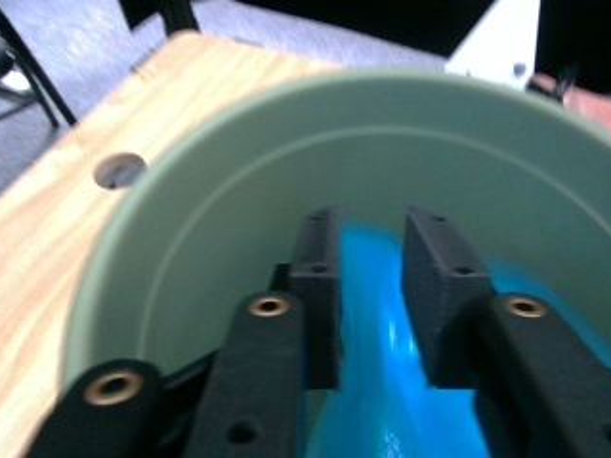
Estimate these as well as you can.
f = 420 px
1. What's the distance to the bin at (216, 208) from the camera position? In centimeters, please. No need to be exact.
around 19 centimeters
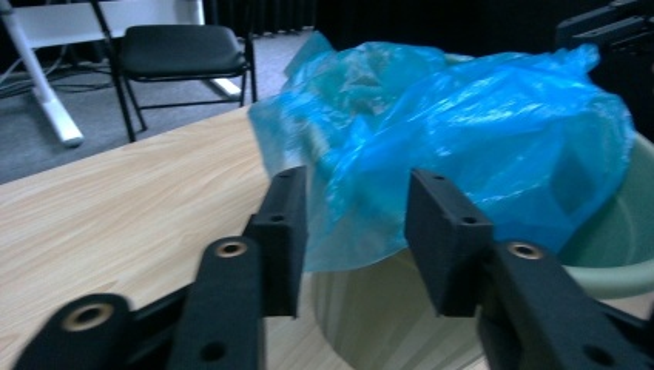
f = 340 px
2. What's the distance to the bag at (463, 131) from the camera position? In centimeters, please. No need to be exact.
around 16 centimeters
